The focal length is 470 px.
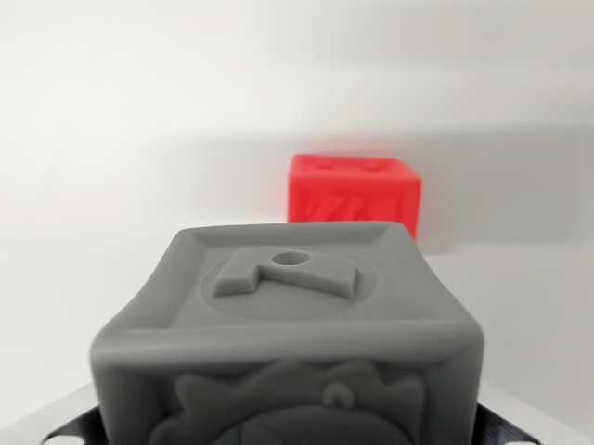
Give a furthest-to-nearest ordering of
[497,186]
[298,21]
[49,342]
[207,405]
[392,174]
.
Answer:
[49,342] > [497,186] > [298,21] > [392,174] > [207,405]

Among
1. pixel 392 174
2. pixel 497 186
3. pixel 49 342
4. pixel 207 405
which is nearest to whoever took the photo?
pixel 207 405

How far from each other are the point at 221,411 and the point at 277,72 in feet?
0.601

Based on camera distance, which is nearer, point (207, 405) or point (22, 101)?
point (207, 405)

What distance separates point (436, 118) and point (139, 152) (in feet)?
0.486

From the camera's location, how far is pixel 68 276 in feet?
0.837

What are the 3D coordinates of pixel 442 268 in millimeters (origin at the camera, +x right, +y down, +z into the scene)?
(74, 24, 252)

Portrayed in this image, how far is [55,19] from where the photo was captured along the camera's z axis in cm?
21.9

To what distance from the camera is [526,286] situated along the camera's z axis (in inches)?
10.02

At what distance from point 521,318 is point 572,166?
8.5cm

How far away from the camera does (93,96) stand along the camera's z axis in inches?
9.01

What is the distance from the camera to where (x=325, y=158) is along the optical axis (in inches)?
9.10

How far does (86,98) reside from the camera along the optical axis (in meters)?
0.229

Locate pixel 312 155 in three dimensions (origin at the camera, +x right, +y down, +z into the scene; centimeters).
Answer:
(0.4, -3.5, 23.6)

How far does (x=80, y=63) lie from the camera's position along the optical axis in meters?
0.225

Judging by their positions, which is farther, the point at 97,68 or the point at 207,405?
the point at 97,68

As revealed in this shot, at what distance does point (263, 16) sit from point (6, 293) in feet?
0.658

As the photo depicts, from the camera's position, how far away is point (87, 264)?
0.253 metres

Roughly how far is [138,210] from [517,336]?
217mm

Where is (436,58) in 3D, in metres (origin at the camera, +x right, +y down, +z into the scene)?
(0.063, -0.078, 0.223)

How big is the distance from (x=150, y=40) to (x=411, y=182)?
138mm

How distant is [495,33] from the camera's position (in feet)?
0.721

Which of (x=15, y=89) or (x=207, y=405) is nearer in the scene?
(x=207, y=405)
